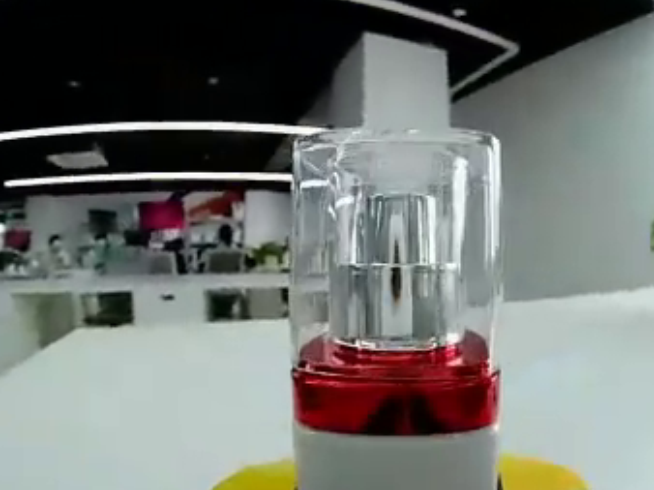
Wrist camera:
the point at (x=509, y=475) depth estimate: 0.077 m
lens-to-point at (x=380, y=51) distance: 2.803 m
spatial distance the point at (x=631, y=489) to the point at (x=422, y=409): 0.228 m
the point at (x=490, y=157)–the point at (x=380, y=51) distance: 3.102 m
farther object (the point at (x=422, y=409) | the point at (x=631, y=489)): The point at (x=631, y=489)
